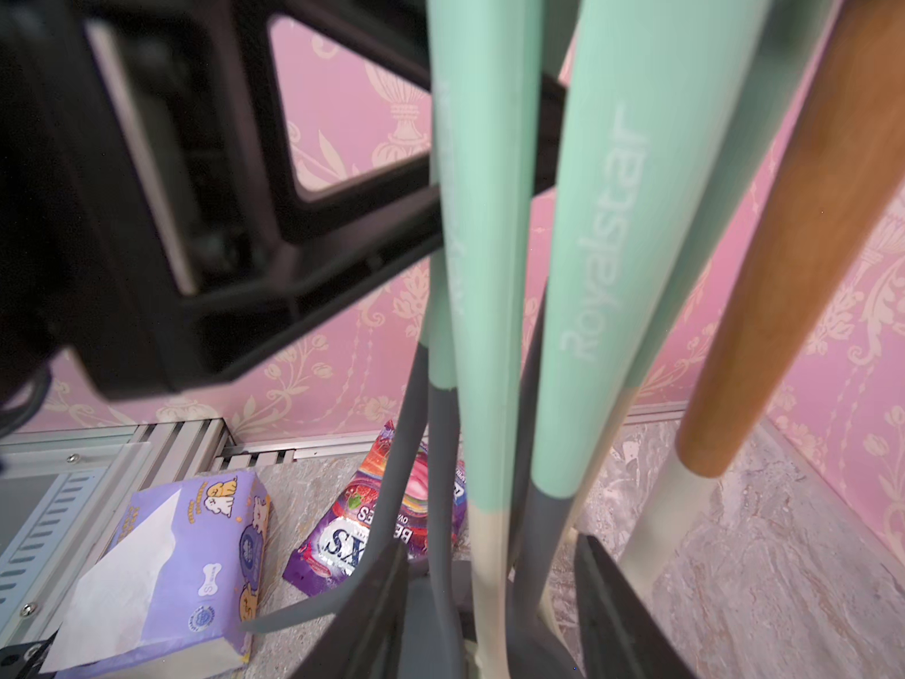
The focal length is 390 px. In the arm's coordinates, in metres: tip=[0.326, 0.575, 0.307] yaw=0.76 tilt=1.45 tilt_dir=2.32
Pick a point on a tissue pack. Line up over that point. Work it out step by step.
Tissue pack: pixel (194, 643)
Spot straight below the gripper: (490, 559)
Gap right in the image ≈ -0.183 m
Gap up in the image ≈ 0.060 m, after correcting for the viewing angle (in raw pixels, the point is below the landing spot)
Image right, in the arm's axes = (cos(yaw), sin(yaw)) = (cos(0.76), sin(0.76)) = (0.725, 0.689)
Image up, in the arm's axes = (-sin(yaw), cos(yaw)) = (-0.689, 0.725)
Move = gap right × image right + gap up × image up = -0.183 × (0.725, 0.689) + 0.060 × (-0.689, 0.725) = (-0.174, -0.083) m
Target = tip + move = (0.326, 0.575) + (-0.174, -0.083) = (0.152, 0.492) m
Distance to move = √((-0.174)² + (-0.083)²) = 0.193 m
Already lined up (within 0.02 m)? 0.193 ≥ 0.02, so no
